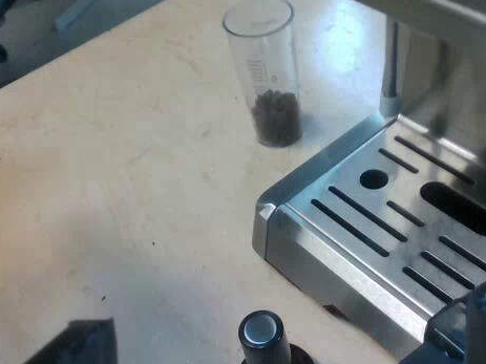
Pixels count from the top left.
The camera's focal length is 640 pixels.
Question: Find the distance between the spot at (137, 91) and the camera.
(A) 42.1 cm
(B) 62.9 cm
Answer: (B) 62.9 cm

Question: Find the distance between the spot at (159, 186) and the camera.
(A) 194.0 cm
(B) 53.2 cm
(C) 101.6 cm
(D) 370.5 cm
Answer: (B) 53.2 cm

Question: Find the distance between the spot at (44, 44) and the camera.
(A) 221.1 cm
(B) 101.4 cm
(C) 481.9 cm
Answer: (A) 221.1 cm

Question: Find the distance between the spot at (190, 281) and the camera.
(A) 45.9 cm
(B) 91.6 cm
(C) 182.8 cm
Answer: (A) 45.9 cm

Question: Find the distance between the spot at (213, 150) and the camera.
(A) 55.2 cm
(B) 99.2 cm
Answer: (A) 55.2 cm

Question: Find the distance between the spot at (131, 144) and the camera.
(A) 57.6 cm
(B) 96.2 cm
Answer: (A) 57.6 cm

